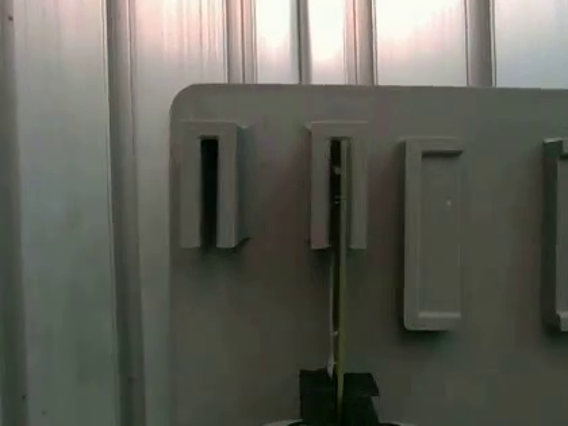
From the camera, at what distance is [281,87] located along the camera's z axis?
6.64 inches

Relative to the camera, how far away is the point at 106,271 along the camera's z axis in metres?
0.180

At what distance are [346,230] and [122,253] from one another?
0.078 metres

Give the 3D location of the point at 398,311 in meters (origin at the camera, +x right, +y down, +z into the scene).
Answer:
(0.036, 0.031, 0.170)

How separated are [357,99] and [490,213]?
0.181 feet

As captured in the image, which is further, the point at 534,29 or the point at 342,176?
the point at 534,29

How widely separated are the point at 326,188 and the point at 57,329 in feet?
0.337

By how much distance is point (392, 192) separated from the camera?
6.51 inches

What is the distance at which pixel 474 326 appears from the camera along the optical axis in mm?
171

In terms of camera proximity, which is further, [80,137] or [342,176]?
[80,137]

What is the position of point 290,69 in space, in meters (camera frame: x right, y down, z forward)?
(0.002, -0.047, 0.175)

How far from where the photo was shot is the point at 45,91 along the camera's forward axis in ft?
0.583

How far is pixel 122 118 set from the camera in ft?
0.588

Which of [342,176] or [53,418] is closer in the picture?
[342,176]

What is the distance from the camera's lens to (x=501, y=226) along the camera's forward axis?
16.8 centimetres

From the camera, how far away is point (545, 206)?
6.53 inches

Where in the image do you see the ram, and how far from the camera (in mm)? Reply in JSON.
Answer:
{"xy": [340, 263], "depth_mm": 154}

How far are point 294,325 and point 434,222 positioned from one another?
0.055m
